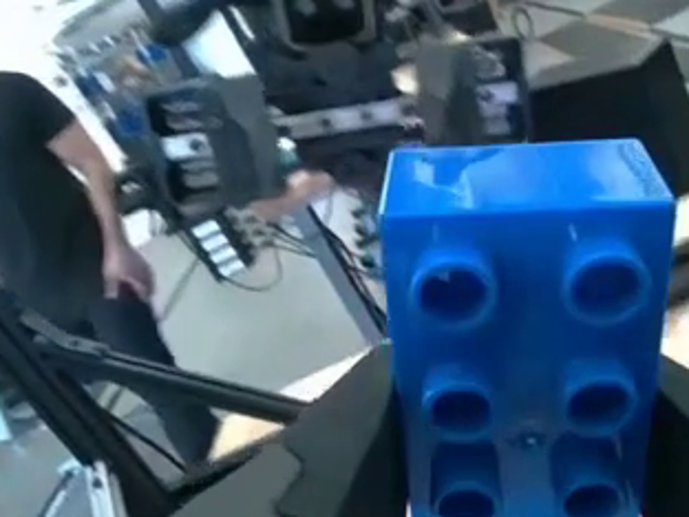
> For the log: distance between the spot at (x=641, y=513) and the blue brick at (x=524, y=359)? No need to be exact.
3 cm
> In the actual world, the spot at (x=515, y=325) is how far from the spot at (x=246, y=109)? No need to be exact.
28 cm
> Guess how far the blue brick at (x=524, y=359) is from the lens. No need to be exact.
8 cm
> The spot at (x=515, y=325) is less than 16 cm from camera, true? Answer yes or no.
yes
> Report the point-to-point distance between the spot at (x=670, y=462) and the spot at (x=535, y=277). No need to be exact.
3 cm
